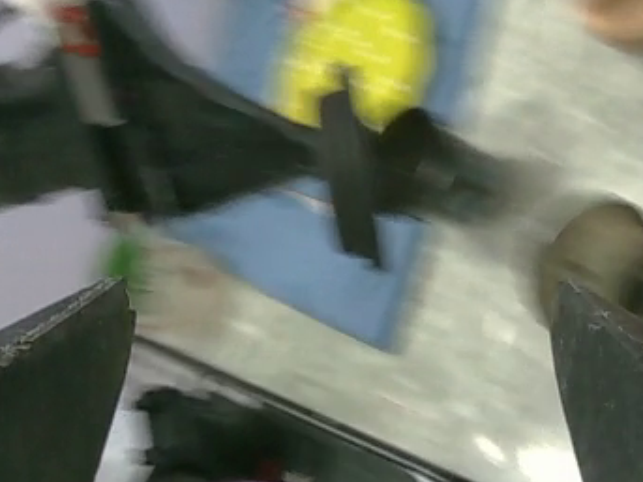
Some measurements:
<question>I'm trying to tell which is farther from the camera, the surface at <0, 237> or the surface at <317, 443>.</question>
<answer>The surface at <0, 237>.</answer>
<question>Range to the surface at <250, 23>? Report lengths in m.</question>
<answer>0.860 metres.</answer>
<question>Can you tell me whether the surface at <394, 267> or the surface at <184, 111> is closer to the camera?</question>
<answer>The surface at <184, 111>.</answer>
